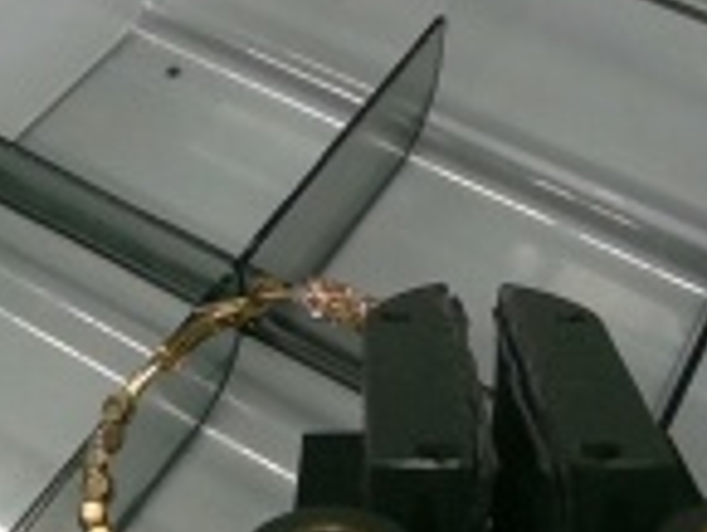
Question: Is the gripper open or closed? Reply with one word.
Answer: Open

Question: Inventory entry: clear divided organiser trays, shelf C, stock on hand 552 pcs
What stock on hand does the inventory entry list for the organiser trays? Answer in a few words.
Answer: 552 pcs

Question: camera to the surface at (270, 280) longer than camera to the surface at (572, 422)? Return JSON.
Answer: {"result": true}

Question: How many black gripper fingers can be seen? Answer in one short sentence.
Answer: There are two black gripper fingers.

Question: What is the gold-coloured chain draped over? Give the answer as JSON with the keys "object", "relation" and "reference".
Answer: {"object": "gold-coloured chain", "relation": "draped over", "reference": "crossed clear plastic dividers"}

